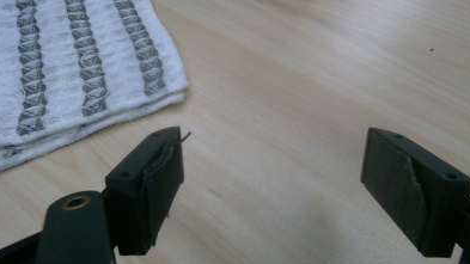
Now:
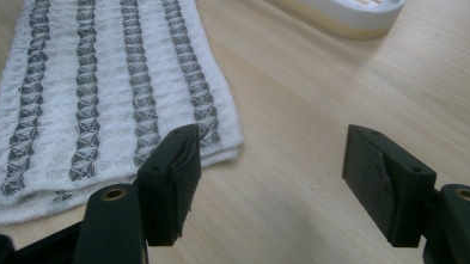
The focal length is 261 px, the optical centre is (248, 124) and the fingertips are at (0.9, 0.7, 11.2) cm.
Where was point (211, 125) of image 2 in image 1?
[157, 75]
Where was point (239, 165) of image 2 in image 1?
[187, 108]
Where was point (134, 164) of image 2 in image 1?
[83, 115]
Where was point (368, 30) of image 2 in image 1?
out of view
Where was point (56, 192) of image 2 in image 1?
[5, 147]
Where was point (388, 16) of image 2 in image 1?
out of view
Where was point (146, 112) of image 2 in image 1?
[93, 71]
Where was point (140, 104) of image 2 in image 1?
[86, 64]
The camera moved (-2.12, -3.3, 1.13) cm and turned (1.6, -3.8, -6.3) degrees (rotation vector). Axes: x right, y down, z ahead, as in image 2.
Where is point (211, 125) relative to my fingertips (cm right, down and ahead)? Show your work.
In image 1: (157, 75)
Lens distortion: small
With the camera's turn undone = (157, 75) rotated by (-1.6, 3.8, 6.3) degrees = (182, 75)
Shift in y = 75 - 125 = -50 px
Pixels from centre = 75 - 124 = -49 px
Depth = (focal length × move down - pixels from centre × move ahead) / shift = (261 × (-3.3) - (-49) × 1.13) / (-50) = (-861.3 - (-55.37)) / (-50) = -805.93 / (-50) = 16.1 cm
Right of the camera = (x - centre x) × depth / focal length = (211 - 248) × 16.1 / 261 = -2.3 cm
Down from the camera = (y - centre y) × depth / focal length = (125 - 124) × 16.1 / 261 = 0.1 cm
Offset = (right, down, depth) - fingertips = (-2.3, 0.1, 16.1) - (0.9, 0.7, 11.2) = (-3.2, -0.6, 4.9) cm
Between the fingers? no
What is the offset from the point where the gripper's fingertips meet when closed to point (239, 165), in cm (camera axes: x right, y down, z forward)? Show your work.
In image 1: (187, 108)
Lens distortion: small
With the camera's turn undone = (187, 108) rotated by (-1.6, 3.8, 6.3) degrees = (207, 110)
Shift in y = 110 - 165 = -55 px
Pixels from centre = 110 - 124 = -14 px
Depth = (focal length × move down - pixels from centre × move ahead) / shift = (261 × (-3.3) - (-14) × 1.13) / (-55) = (-861.3 - (-15.82)) / (-55) = -845.48 / (-55) = 15.4 cm
Right of the camera = (x - centre x) × depth / focal length = (239 - 248) × 15.4 / 261 = -0.5 cm
Down from the camera = (y - centre y) × depth / focal length = (165 - 124) × 15.4 / 261 = 2.4 cm
Offset = (right, down, depth) - fingertips = (-0.5, 2.4, 15.4) - (0.9, 0.7, 11.2) = (-1.4, 1.7, 4.2) cm
Between the fingers? no
